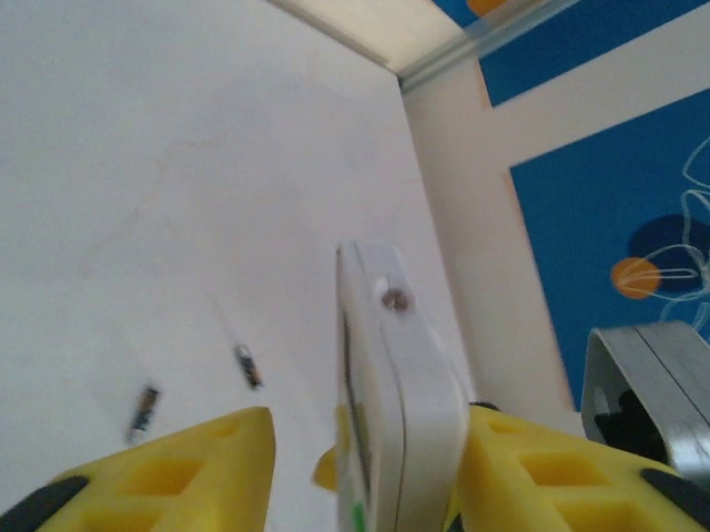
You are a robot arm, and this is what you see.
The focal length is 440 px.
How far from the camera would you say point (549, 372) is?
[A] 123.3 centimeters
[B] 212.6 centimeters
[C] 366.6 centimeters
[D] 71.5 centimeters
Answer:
[D]
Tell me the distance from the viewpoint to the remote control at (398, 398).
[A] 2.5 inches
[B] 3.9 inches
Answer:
[A]
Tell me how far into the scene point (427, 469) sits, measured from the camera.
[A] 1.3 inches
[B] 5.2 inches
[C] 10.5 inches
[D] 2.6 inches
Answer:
[D]
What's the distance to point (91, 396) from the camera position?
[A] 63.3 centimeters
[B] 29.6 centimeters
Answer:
[B]
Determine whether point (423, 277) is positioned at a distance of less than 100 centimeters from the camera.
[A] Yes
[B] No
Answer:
[A]
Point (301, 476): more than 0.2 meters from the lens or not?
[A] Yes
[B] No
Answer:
[A]
